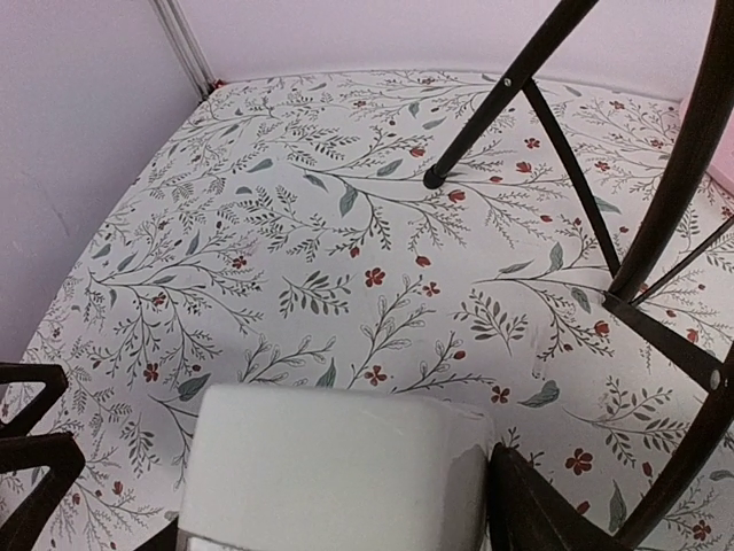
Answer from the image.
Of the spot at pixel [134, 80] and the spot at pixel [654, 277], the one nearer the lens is the spot at pixel [654, 277].
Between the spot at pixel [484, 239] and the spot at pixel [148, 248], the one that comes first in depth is the spot at pixel [484, 239].
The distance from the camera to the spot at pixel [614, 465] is 19 cm.
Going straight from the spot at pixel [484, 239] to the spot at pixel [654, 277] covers 14 cm.
